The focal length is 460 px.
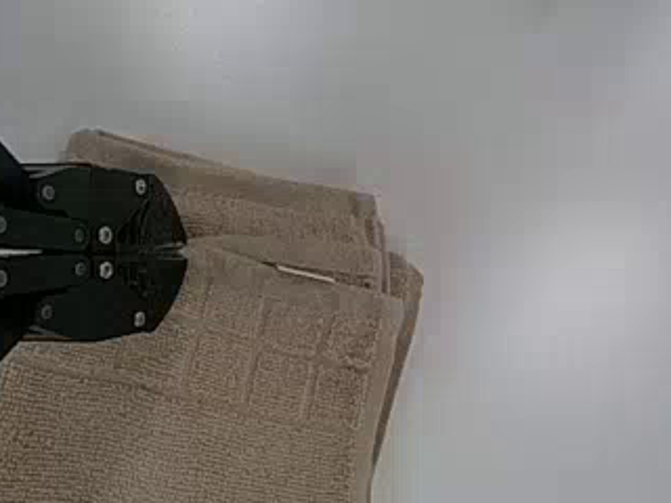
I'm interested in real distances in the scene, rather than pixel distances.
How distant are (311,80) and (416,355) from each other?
0.574 feet

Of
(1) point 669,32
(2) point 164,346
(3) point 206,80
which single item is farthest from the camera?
(1) point 669,32

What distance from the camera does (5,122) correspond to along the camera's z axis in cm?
22.4

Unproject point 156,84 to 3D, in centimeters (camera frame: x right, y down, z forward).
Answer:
(-9.7, -9.0, 24.5)

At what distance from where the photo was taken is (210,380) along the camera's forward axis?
0.722ft

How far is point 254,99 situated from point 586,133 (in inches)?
9.20

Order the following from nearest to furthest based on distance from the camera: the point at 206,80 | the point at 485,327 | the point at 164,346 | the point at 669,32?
the point at 164,346 < the point at 206,80 < the point at 485,327 < the point at 669,32

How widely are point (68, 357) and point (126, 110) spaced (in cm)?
12.8

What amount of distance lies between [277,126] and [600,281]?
0.793 ft

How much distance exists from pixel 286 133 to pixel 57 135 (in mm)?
117

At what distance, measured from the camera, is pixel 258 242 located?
0.223 m

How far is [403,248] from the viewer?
27.6cm

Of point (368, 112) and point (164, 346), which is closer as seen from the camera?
point (164, 346)

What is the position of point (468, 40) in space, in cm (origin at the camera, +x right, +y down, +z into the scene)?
(8.9, -14.1, 30.2)

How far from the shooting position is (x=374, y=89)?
0.918 feet

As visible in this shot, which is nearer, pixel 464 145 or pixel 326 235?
pixel 326 235

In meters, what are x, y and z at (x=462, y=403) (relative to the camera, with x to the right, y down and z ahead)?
(0.077, 0.093, 0.277)

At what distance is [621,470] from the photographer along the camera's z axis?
0.303 meters

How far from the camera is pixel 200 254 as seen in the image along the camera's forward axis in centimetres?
21.8

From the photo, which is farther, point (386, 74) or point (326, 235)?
point (386, 74)

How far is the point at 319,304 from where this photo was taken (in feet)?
0.735

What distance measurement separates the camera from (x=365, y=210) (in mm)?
245

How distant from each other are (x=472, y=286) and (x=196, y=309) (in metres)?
0.168
